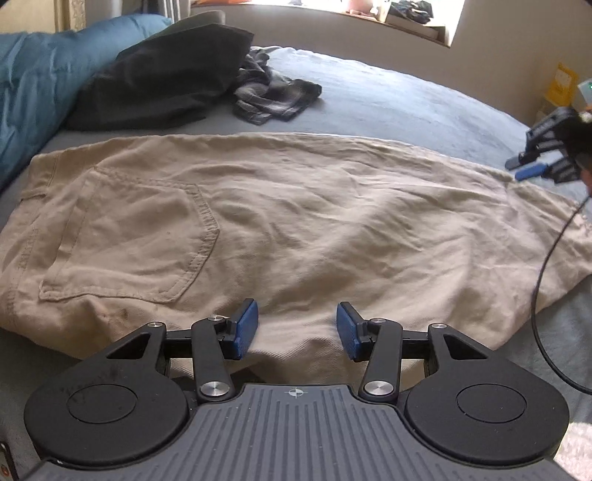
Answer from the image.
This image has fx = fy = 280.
Question: Tell me how far into the scene the grey-blue bed at pixel column 389, row 100 sits, measured from the camera.
(1) 46 centimeters
(2) 79 centimeters
(3) 138 centimeters
Answer: (1) 46 centimeters

Question: what is distance of pixel column 335, row 368 to the camera
(1) 7 centimeters
(2) 13 centimeters
Answer: (2) 13 centimeters

Question: Estimate the camera's range to the khaki trousers at pixel column 296, row 229.
(1) 87 centimeters
(2) 20 centimeters
(3) 41 centimeters
Answer: (2) 20 centimeters

Question: Say the depth of pixel column 502, row 69.
(1) 57 centimeters
(2) 32 centimeters
(3) 102 centimeters
Answer: (3) 102 centimeters

